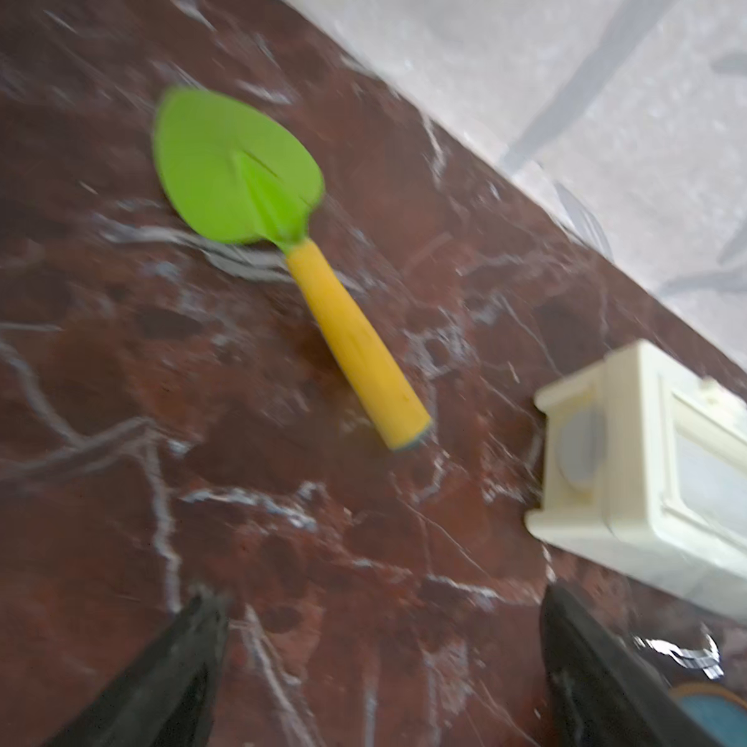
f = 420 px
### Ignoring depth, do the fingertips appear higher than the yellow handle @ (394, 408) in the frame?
No.

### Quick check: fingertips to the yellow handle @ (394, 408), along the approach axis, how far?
About 10.4 cm.

